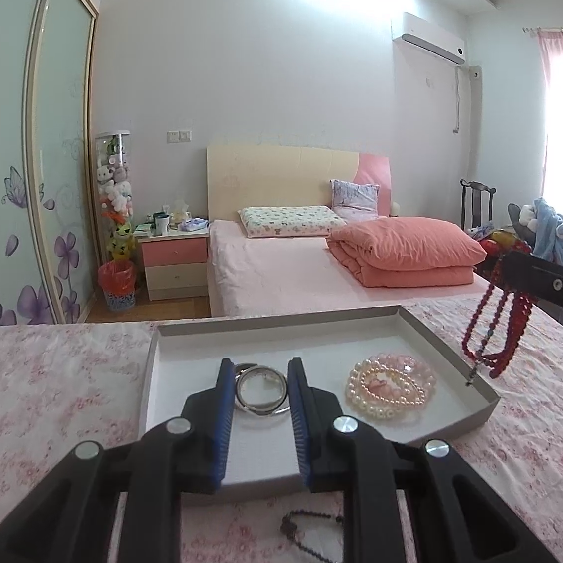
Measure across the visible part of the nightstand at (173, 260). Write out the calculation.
Actual size ≈ 46.9 cm
Endpoints: (171, 229), (177, 298)
Size in the image = √((177 − 171)² + (298 − 229)²) = 69 px
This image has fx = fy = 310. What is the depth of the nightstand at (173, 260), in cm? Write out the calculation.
Depth = focal length × actual size / size in the image = 310 × 46.9 / 69 = 210.7 cm
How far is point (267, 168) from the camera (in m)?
2.076
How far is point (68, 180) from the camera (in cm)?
150.1
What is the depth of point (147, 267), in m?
1.914
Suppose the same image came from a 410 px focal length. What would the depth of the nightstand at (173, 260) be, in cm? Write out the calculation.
Depth = focal length × actual size / size in the image = 410 × 46.9 / 69 = 278.7 cm
